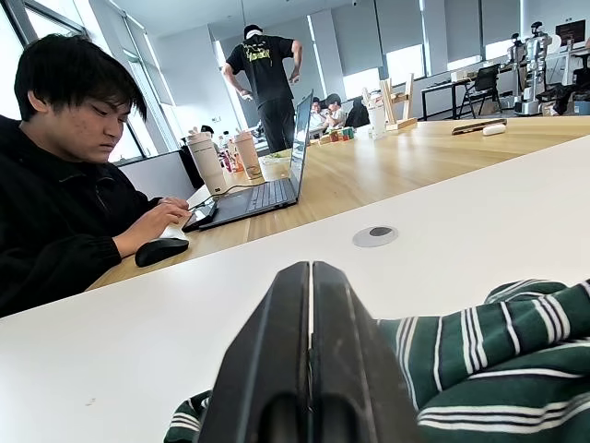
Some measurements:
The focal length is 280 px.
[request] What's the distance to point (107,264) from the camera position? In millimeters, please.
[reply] ~538mm
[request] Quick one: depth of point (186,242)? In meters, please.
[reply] ~0.537m
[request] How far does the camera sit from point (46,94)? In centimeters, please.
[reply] ~54.1cm
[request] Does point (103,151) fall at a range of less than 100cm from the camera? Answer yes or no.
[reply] Yes
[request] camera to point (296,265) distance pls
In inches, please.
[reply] ~3.5in
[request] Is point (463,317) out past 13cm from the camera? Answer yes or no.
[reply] Yes
